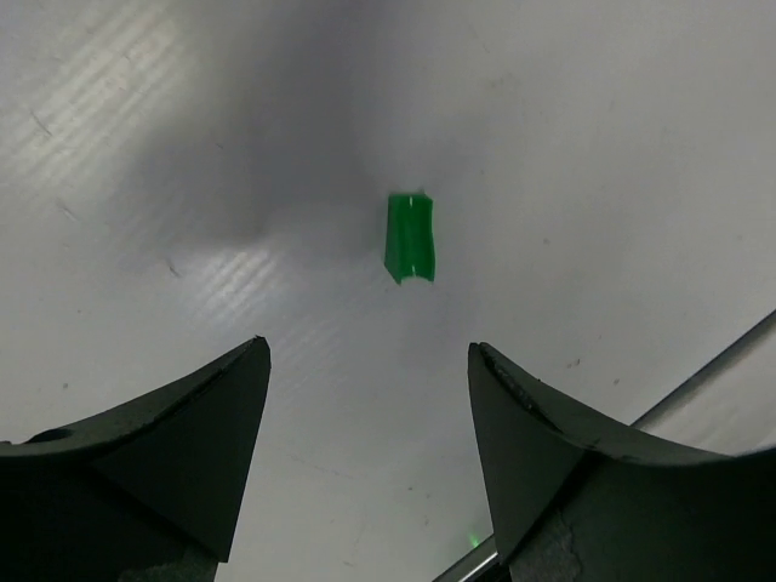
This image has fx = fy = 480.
[request] How much jaw opening does the small dark green lego at (410, 257) require? [cm]
[reply] 2 cm
[request] If you measured the small dark green lego at (410, 257) with a tape, what would you get along its longest side? [cm]
[reply] 3 cm
[request] What depth would a depth sensor at the camera report for the small dark green lego at (410, 257)? [cm]
[reply] 19 cm
